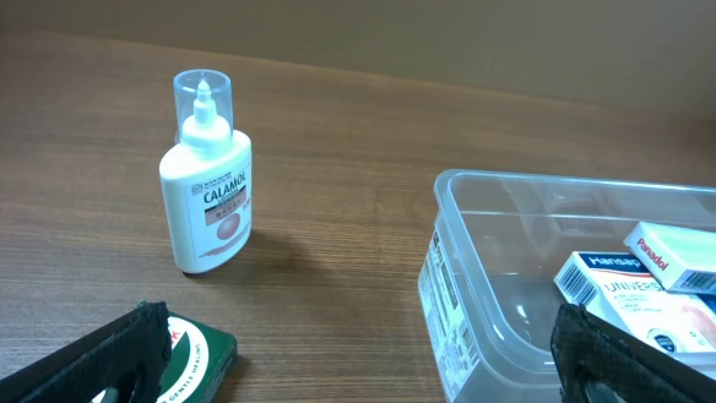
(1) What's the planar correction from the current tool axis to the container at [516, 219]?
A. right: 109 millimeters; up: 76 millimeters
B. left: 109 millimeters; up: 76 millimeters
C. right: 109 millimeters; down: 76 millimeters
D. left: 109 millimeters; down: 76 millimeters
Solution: C.
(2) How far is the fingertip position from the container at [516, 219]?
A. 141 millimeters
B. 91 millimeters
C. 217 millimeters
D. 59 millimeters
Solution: C.
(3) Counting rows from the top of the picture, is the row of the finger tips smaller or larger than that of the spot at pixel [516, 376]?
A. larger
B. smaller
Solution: B.
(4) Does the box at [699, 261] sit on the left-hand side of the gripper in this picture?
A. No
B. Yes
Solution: A.
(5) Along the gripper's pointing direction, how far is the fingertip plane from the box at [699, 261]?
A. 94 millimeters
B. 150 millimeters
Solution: B.
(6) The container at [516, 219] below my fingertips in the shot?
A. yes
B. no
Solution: B.
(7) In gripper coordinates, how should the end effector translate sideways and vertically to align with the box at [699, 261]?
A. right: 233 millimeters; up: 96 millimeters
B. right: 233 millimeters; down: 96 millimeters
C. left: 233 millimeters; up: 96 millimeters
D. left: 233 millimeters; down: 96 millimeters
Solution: B.
